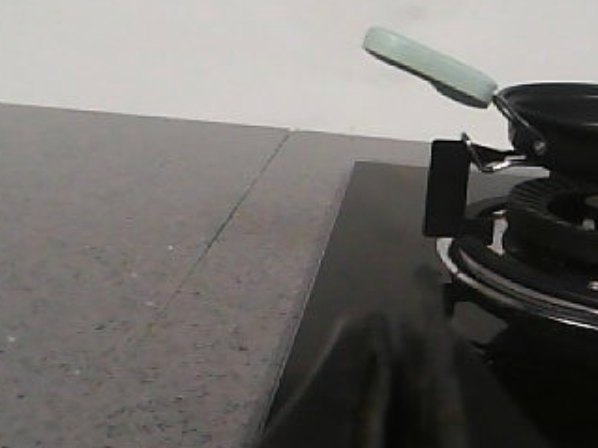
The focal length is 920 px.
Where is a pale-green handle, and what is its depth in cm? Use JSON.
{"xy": [428, 64], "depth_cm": 39.5}
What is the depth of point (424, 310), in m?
0.419
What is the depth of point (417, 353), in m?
0.119
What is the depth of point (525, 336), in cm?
39.9
